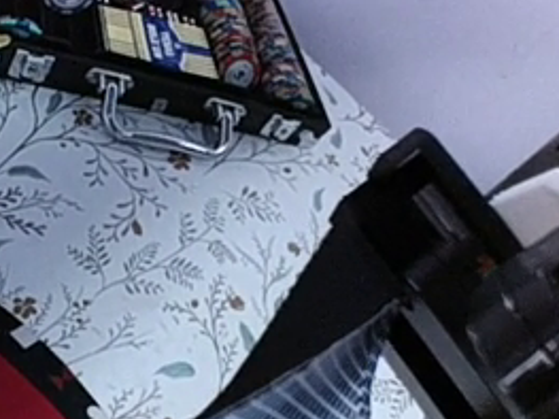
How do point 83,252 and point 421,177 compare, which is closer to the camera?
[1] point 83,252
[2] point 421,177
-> 2
